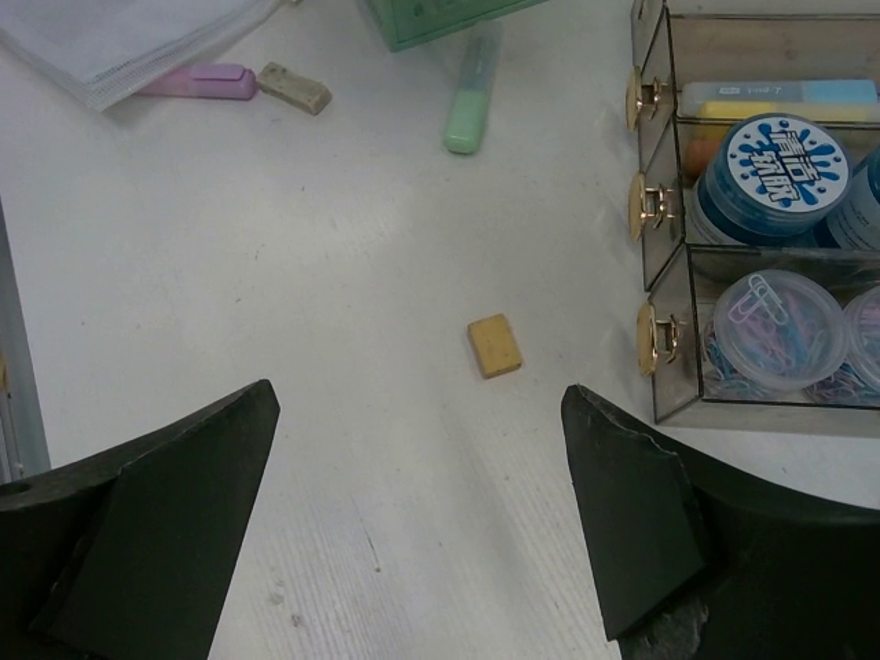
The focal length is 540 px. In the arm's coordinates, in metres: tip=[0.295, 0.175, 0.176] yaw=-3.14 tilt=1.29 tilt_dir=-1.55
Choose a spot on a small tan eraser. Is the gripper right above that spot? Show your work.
Small tan eraser: at (494, 344)
Going straight down, the gripper lands at: (439, 480)
Error right in the picture ~ 0.030 m
Error up in the picture ~ 0.074 m
Picture right, in the arm's axes = (cos(yaw), sin(yaw)) = (cos(-3.14), sin(-3.14)) = (-1.000, -0.002)
Picture up, in the arm's axes = (-sin(yaw), cos(yaw)) = (0.002, -1.000)
Move = error right * picture right + error up * picture up = 0.030 * (-1.000, -0.002) + 0.074 * (0.002, -1.000) = (-0.030, -0.074) m
Target = tip + move = (0.295, 0.175) + (-0.030, -0.074) = (0.265, 0.101) m
Length of the move = sqrt((-0.030)**2 + (-0.074)**2) = 0.080 m
Lined up (within 0.02 m)? 0.080 >= 0.02, so no
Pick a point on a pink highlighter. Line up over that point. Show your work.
Pink highlighter: at (206, 83)
Going straight down, the gripper lands at: (439, 480)
Error right in the picture ~ -0.174 m
Error up in the picture ~ 0.279 m
Picture right, in the arm's axes = (cos(yaw), sin(yaw)) = (cos(-3.14), sin(-3.14)) = (-1.000, -0.002)
Picture up, in the arm's axes = (-sin(yaw), cos(yaw)) = (0.002, -1.000)
Move = error right * picture right + error up * picture up = -0.174 * (-1.000, -0.002) + 0.279 * (0.002, -1.000) = (0.175, -0.279) m
Target = tip + move = (0.295, 0.175) + (0.175, -0.279) = (0.470, -0.104) m
Length of the move = sqrt(0.175**2 + (-0.279)**2) = 0.329 m
Already lined up (within 0.02 m)? 0.329 >= 0.02, so no
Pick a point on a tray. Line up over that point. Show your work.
Tray: at (660, 220)
Going straight down, the gripper lands at: (439, 480)
Error right in the picture ~ 0.124 m
Error up in the picture ~ 0.137 m
Picture right, in the arm's axes = (cos(yaw), sin(yaw)) = (cos(-3.14), sin(-3.14)) = (-1.000, -0.002)
Picture up, in the arm's axes = (-sin(yaw), cos(yaw)) = (0.002, -1.000)
Move = error right * picture right + error up * picture up = 0.124 * (-1.000, -0.002) + 0.137 * (0.002, -1.000) = (-0.124, -0.137) m
Target = tip + move = (0.295, 0.175) + (-0.124, -0.137) = (0.171, 0.038) m
Length of the move = sqrt((-0.124)**2 + (-0.137)**2) = 0.185 m
Already lined up (within 0.02 m)? 0.185 >= 0.02, so no
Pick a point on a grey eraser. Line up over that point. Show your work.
Grey eraser: at (296, 85)
Going straight down, the gripper lands at: (439, 480)
Error right in the picture ~ -0.107 m
Error up in the picture ~ 0.276 m
Picture right, in the arm's axes = (cos(yaw), sin(yaw)) = (cos(-3.14), sin(-3.14)) = (-1.000, -0.002)
Picture up, in the arm's axes = (-sin(yaw), cos(yaw)) = (0.002, -1.000)
Move = error right * picture right + error up * picture up = -0.107 * (-1.000, -0.002) + 0.276 * (0.002, -1.000) = (0.108, -0.276) m
Target = tip + move = (0.295, 0.175) + (0.108, -0.276) = (0.403, -0.101) m
Length of the move = sqrt(0.108**2 + (-0.276)**2) = 0.296 m
Already lined up (within 0.02 m)? 0.296 >= 0.02, so no
